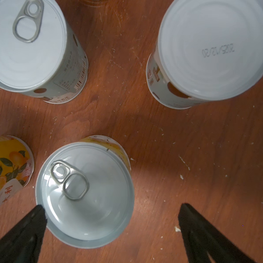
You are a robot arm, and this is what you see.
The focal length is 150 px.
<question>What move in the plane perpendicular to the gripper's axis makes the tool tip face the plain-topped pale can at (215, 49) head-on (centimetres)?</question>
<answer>7.3 centimetres to the right, 8.7 centimetres up</answer>
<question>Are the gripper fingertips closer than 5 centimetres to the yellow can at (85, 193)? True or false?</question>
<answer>True</answer>
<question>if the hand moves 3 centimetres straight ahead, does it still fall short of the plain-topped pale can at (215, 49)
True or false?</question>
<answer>True</answer>
